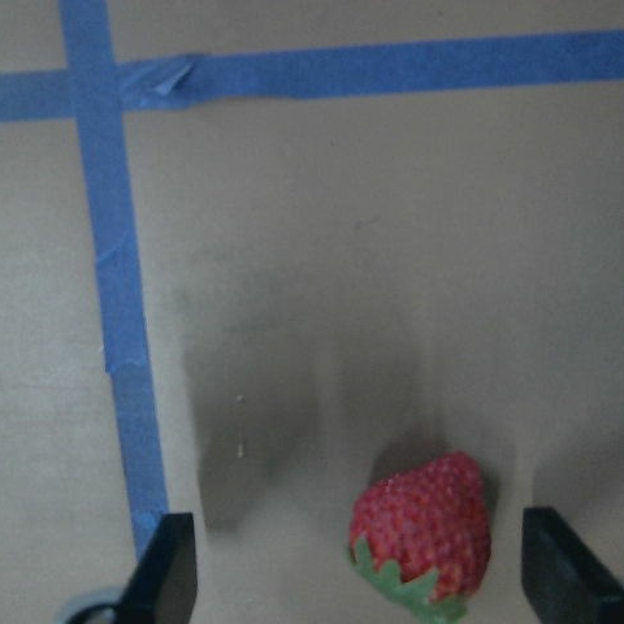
the red strawberry left-right relation to gripper: right
